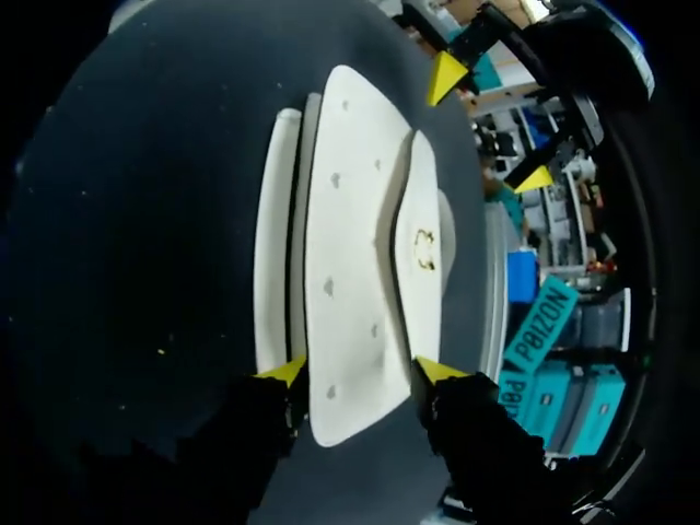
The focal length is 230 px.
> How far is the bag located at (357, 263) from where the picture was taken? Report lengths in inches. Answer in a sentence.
That's 4.1 inches.
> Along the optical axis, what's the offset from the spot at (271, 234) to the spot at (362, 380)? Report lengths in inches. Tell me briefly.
Estimated -1.0 inches.
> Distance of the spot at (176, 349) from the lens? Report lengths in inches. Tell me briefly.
Close to 3.4 inches.
